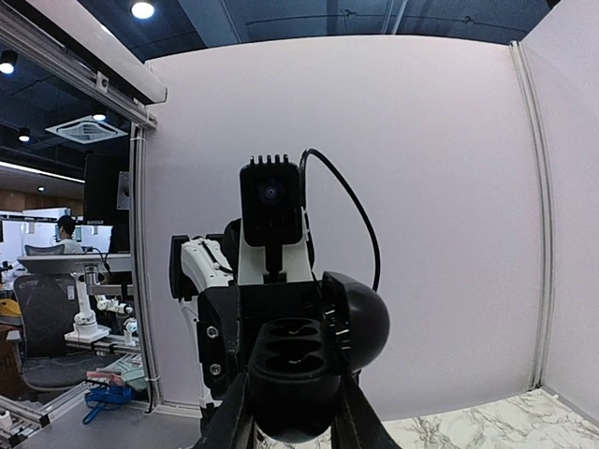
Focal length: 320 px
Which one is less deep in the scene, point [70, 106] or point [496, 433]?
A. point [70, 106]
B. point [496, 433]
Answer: B. point [496, 433]
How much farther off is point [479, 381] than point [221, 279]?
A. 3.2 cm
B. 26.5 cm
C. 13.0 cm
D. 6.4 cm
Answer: B. 26.5 cm
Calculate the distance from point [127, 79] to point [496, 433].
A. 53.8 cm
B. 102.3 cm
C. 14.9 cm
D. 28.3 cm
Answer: B. 102.3 cm
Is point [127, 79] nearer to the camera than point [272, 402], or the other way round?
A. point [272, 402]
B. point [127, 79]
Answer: A. point [272, 402]
